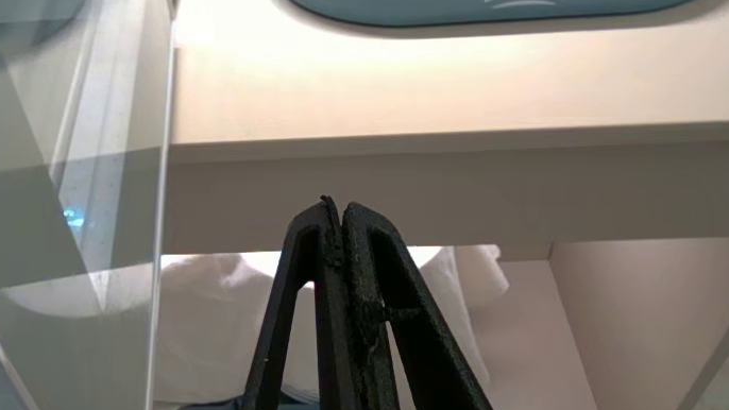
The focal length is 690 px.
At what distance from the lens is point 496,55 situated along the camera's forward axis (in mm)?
478

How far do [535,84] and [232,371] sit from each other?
443 millimetres

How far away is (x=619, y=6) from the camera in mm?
513

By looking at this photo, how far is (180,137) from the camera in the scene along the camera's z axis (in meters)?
0.41

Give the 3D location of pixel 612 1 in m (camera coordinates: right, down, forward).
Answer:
(0.168, -0.139, 0.509)

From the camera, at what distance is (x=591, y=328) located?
869mm

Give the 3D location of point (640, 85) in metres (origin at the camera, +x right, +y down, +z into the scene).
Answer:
(0.167, -0.072, 0.454)

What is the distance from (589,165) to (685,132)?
55mm

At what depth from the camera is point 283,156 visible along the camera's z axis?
413mm

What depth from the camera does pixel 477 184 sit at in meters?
0.45

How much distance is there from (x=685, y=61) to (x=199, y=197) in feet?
1.06

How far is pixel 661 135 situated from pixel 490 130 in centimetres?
10.2

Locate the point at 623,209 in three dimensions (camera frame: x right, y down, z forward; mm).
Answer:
(170, 4, 482)

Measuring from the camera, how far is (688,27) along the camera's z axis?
1.662ft

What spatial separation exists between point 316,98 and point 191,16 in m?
0.14

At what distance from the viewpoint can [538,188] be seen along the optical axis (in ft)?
1.50

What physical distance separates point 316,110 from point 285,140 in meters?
0.03

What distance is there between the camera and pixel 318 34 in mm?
496
